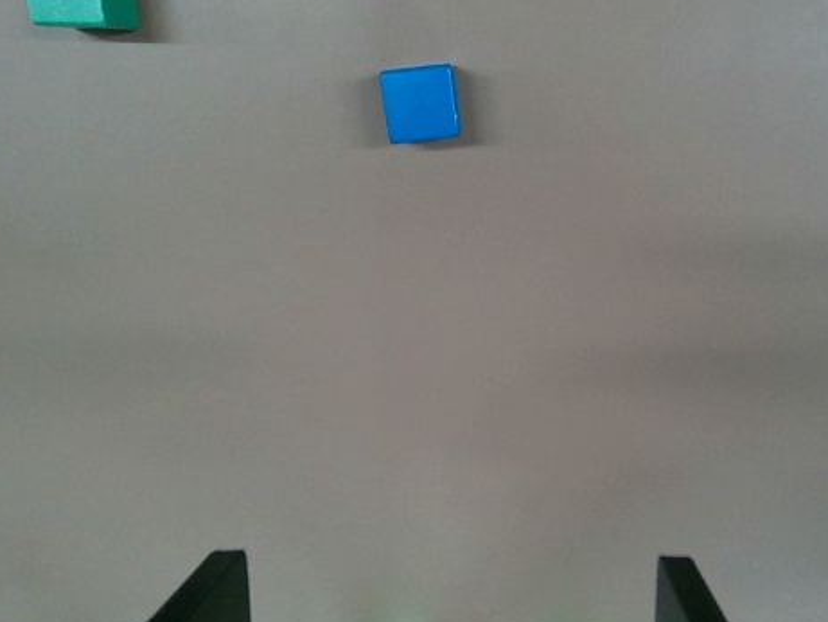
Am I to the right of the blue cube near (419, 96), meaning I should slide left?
Yep
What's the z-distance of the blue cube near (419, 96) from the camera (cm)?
48.2
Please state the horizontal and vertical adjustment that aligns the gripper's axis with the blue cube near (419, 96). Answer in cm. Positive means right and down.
(-4.6, -17.6)
